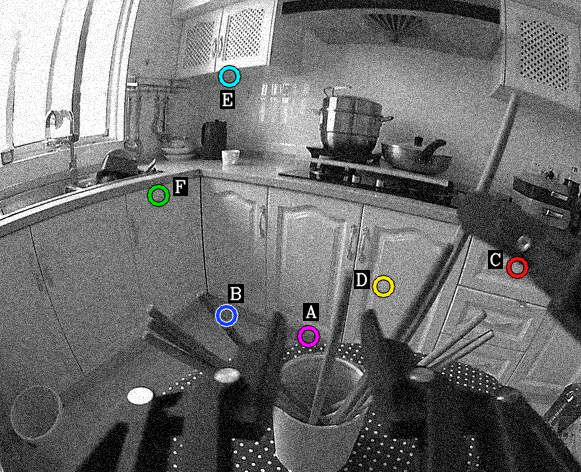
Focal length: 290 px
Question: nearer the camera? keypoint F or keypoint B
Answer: keypoint F

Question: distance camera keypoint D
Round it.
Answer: 43 inches

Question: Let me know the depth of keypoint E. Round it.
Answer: 66 inches

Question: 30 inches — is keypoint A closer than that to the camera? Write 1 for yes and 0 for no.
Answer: 0

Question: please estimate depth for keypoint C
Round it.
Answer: 32 inches

